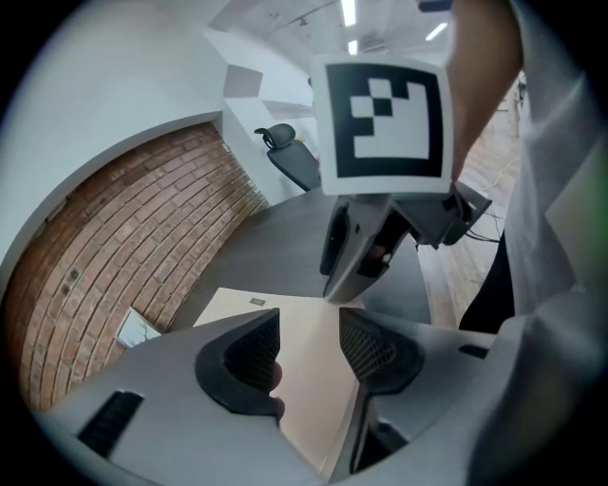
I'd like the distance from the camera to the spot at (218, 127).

68.9 centimeters

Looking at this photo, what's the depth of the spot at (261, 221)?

64.2 centimeters

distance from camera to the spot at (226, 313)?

22.0 centimeters

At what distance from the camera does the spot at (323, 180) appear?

7.2 centimeters

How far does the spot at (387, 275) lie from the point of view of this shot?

19.5 centimeters

